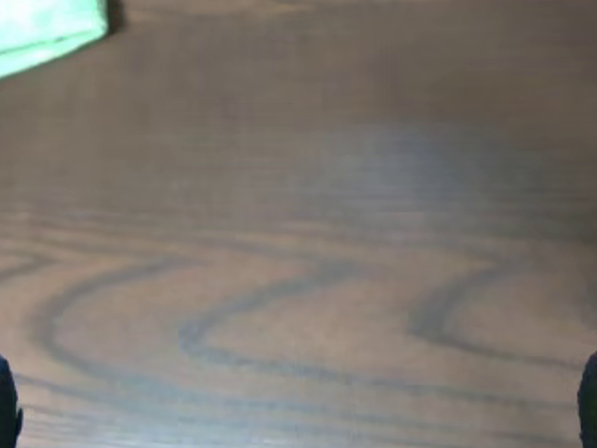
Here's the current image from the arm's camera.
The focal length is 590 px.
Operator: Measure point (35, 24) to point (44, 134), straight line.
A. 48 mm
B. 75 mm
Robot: B.
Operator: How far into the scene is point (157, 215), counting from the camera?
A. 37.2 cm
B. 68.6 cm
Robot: A.
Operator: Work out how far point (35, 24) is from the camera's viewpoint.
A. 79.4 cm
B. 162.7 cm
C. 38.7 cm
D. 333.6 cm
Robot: C.
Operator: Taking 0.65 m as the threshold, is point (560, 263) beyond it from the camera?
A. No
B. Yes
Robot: A.
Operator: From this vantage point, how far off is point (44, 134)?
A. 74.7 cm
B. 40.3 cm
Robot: B.
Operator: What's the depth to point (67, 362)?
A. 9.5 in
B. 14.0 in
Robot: B.
